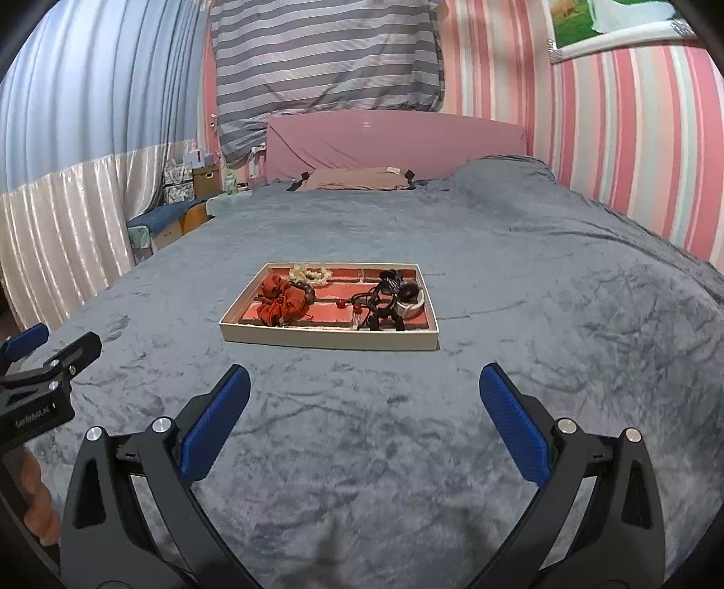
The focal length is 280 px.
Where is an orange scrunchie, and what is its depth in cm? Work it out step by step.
Pixel: (285, 303)
Edges: (258, 292), (301, 317)
Apparent size = sqrt((301 - 258)^2 + (317 - 292)^2) = 50 px
Actual size: about 8.7 cm
Depth = focal length * actual size / apparent size = 280 * 8.7 / 50 = 48.7 cm
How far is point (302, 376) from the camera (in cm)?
34.8
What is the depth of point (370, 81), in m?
1.632
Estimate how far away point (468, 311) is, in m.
0.484
